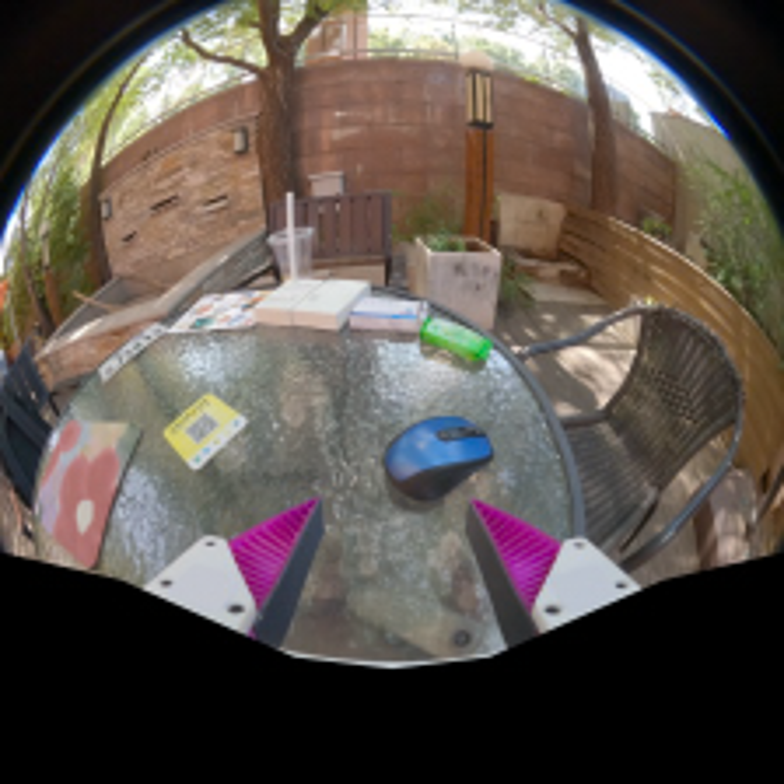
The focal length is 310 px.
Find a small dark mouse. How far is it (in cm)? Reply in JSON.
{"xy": [435, 456], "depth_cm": 22.1}
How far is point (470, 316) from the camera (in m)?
1.738
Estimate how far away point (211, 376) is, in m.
0.350
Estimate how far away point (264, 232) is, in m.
2.538
